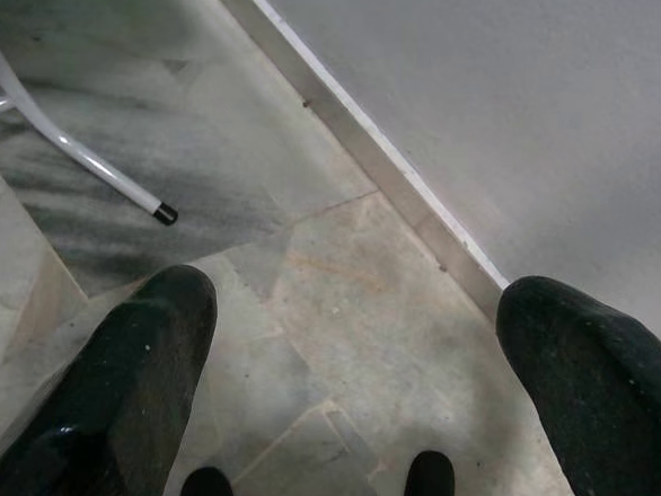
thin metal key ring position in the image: not in this picture
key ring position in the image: no key ring visible
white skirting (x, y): (378, 153)
